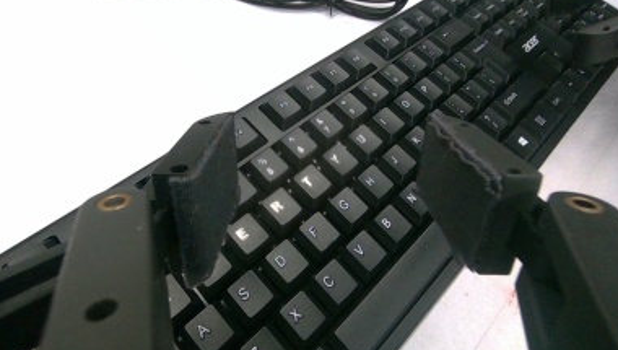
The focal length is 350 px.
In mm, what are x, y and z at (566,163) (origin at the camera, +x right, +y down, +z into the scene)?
(161, -7, 220)

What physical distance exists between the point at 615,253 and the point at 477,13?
235mm

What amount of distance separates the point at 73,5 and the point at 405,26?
0.703 ft

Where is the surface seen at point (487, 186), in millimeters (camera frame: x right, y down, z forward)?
(40, 3, 80)

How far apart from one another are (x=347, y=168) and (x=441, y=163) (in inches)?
2.76

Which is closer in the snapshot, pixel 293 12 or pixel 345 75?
pixel 345 75

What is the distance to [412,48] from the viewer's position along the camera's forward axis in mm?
219

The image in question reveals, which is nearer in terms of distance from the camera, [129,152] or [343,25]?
[129,152]

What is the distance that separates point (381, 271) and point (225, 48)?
6.53 inches

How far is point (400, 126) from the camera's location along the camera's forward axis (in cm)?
18.5

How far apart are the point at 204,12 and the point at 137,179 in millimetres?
146

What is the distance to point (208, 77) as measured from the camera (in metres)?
0.211

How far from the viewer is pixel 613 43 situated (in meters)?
0.185

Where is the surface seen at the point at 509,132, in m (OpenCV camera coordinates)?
(0.115, -0.024, 0.202)

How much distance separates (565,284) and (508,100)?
17.8 cm

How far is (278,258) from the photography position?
0.142 meters

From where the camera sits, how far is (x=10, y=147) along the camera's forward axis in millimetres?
169

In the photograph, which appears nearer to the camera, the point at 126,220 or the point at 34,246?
the point at 126,220

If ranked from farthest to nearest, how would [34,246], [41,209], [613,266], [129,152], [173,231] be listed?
[129,152] > [41,209] > [34,246] > [173,231] > [613,266]

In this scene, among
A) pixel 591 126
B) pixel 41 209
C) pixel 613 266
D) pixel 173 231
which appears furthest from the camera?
pixel 591 126

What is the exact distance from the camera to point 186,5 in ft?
0.787

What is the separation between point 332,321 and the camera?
13.9 cm

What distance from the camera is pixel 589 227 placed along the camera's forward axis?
6.6 cm
